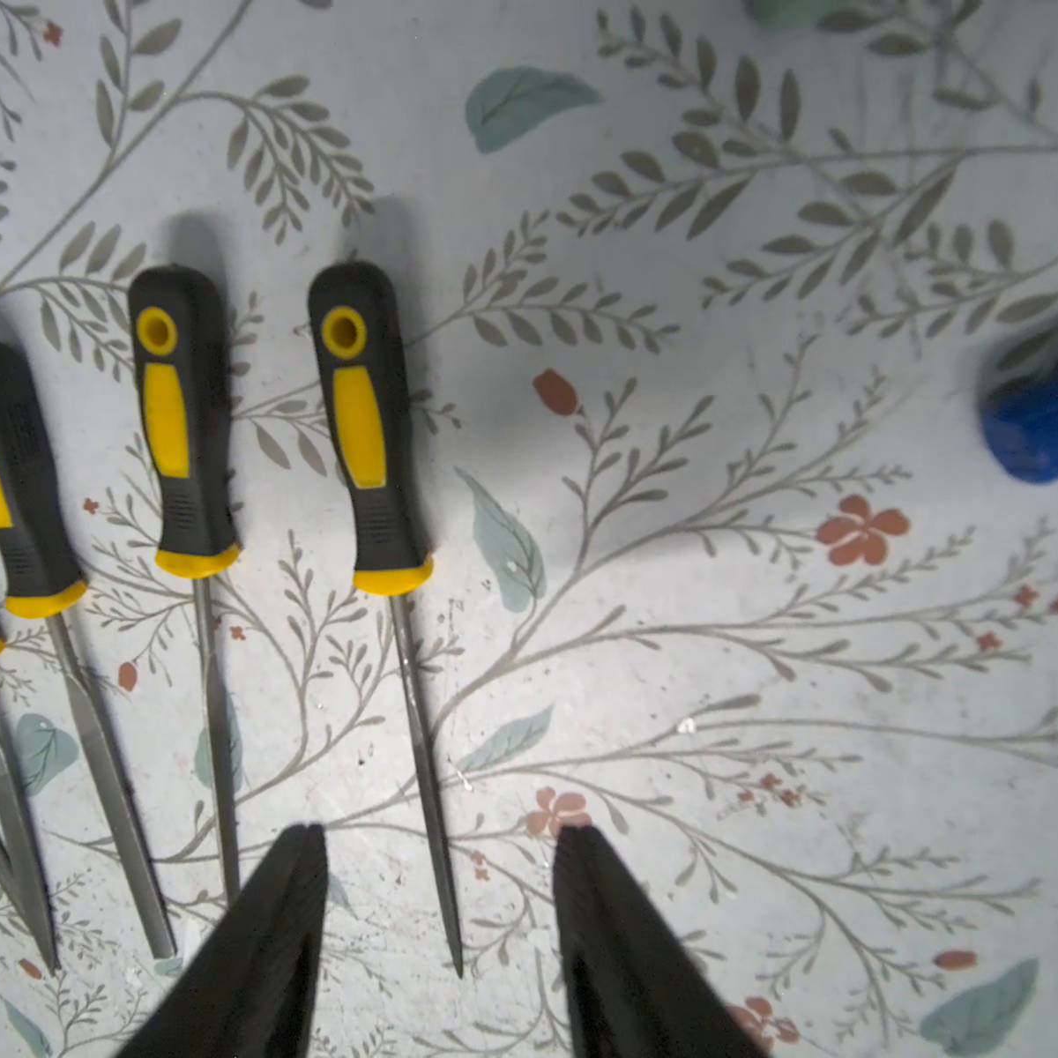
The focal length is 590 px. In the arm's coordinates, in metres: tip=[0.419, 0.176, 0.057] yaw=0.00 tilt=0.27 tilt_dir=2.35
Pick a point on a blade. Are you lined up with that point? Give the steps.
Blade: pixel (398, 600)
Spot straight below the gripper: (490, 686)
Offset right in the picture ≈ -0.020 m
Offset up in the picture ≈ 0.023 m
Picture right, in the arm's axes = (cos(yaw), sin(yaw)) = (cos(0.00), sin(0.00)) = (1.000, 0.000)
Picture up, in the arm's axes = (-sin(yaw), cos(yaw)) = (0.000, 1.000)
Move = offset right · picture right + offset up · picture up = -0.020 · (1.000, 0.000) + 0.023 · (0.000, 1.000) = (-0.020, 0.023) m
New position = tip + move = (0.419, 0.176) + (-0.020, 0.023) = (0.399, 0.199) m
Distance to move = √((-0.020)² + 0.023²) = 0.030 m
Lined up (within 0.02 m)? 0.030 ≥ 0.02, so no
